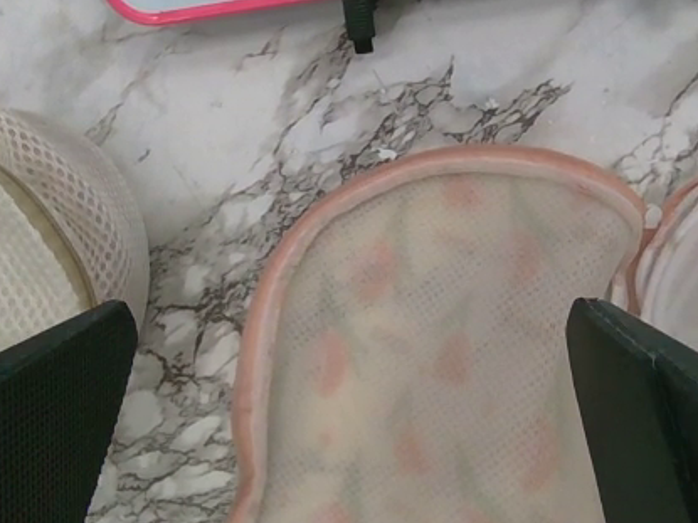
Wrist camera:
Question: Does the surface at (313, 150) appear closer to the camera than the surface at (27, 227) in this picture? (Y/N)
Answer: N

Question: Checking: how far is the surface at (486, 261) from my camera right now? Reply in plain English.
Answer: Somewhere near 328 millimeters.

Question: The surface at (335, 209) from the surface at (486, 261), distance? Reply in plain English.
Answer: 75 millimeters

